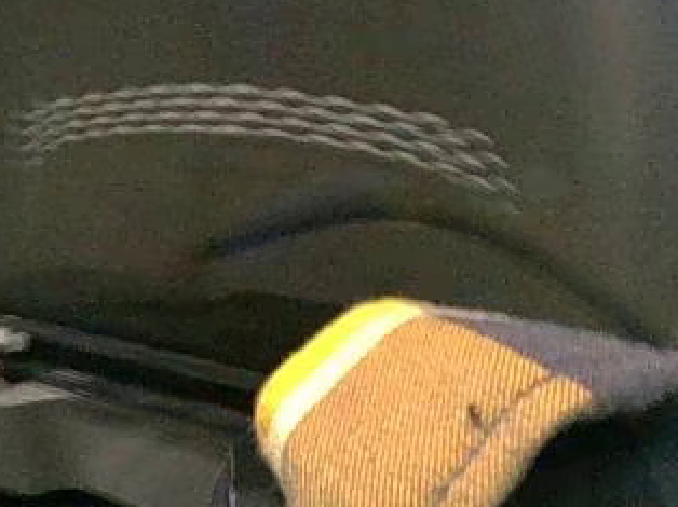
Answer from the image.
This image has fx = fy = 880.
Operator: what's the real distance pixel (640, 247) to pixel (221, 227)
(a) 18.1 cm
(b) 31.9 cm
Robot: a
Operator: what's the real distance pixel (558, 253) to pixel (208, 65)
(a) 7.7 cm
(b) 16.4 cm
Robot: b
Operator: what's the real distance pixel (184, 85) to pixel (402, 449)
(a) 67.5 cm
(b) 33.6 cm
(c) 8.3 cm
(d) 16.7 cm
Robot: b
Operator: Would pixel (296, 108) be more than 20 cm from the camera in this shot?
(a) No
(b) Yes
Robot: b
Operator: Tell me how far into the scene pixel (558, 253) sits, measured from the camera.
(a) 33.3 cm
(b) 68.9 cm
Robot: a
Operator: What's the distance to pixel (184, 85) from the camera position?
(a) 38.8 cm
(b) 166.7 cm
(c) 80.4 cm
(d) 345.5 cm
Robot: a
